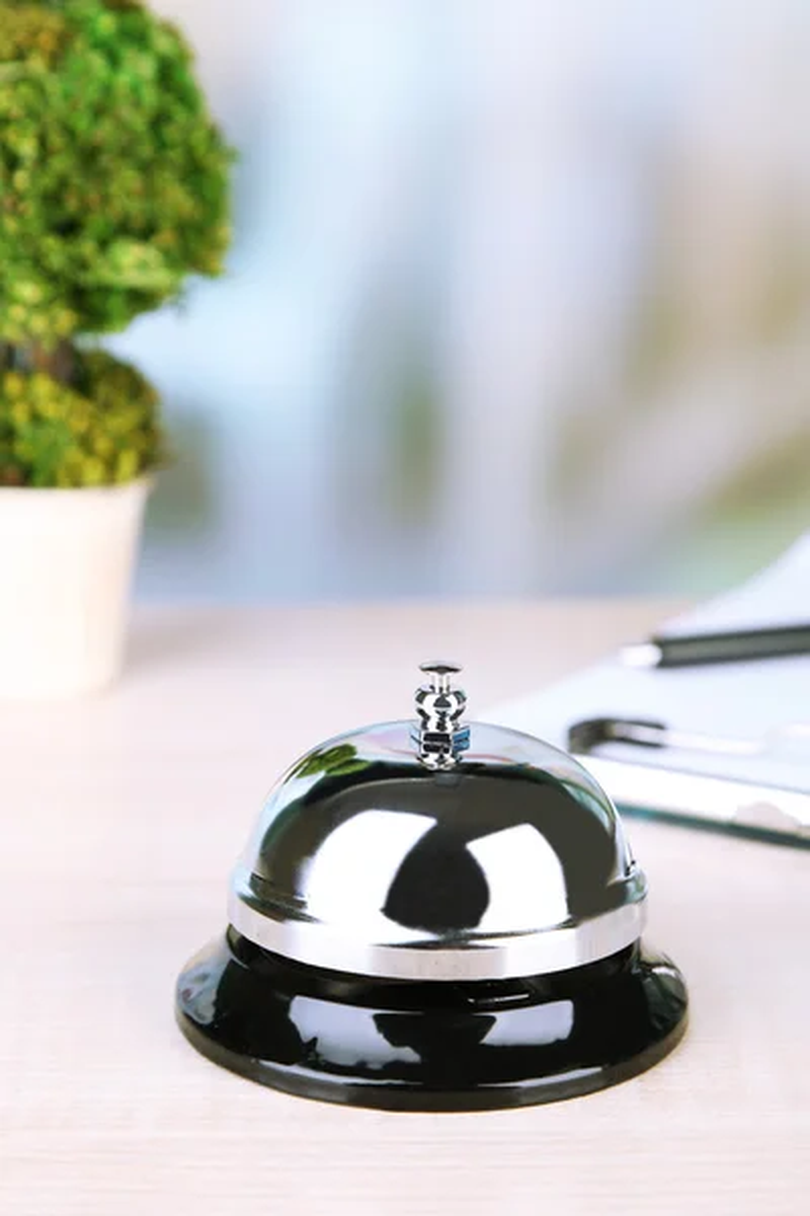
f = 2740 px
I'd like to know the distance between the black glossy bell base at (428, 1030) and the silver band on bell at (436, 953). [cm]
1.3 cm
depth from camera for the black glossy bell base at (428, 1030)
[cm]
45.3 cm
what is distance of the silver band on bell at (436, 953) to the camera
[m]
0.452 m
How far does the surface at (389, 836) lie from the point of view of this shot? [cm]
46.1 cm
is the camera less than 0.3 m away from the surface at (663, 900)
no
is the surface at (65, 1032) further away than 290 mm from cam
yes
